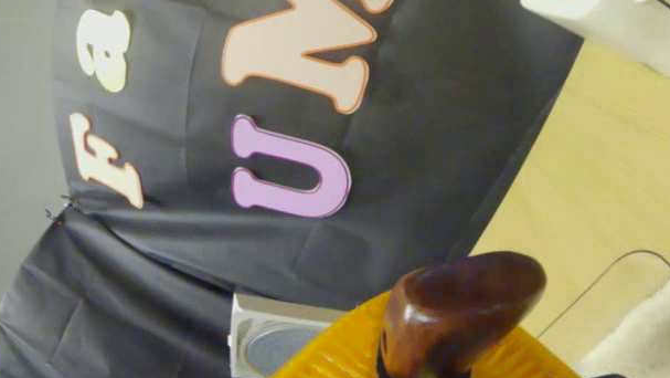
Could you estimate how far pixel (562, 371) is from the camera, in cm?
7.2 cm

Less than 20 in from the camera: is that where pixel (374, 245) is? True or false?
false

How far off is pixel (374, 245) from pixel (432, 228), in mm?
147 mm

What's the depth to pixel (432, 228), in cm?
82.1 cm

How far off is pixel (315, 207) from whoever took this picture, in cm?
82.6 cm

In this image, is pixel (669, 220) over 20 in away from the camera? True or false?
false

